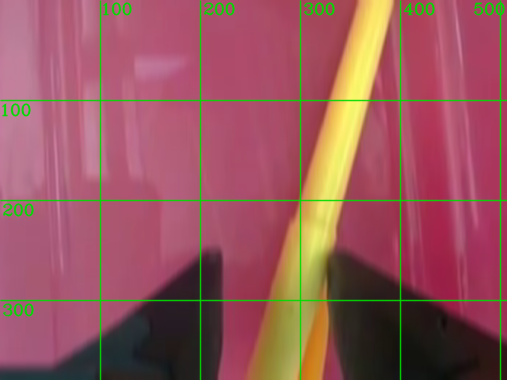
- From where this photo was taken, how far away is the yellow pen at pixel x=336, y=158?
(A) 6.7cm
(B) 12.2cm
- (B) 12.2cm
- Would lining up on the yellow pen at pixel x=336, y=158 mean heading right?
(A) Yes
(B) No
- (A) Yes
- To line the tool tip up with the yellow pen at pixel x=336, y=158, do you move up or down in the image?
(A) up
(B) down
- (A) up
